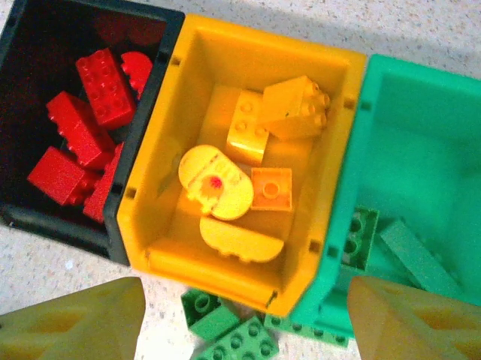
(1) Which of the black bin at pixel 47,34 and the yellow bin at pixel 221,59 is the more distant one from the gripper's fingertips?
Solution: black bin
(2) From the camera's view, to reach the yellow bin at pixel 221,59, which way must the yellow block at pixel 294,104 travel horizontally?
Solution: left
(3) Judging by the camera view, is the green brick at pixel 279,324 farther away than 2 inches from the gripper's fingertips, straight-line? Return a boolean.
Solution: True
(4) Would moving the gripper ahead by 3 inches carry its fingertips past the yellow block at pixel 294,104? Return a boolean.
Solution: False
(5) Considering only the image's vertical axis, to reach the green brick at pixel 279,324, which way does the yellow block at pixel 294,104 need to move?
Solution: down
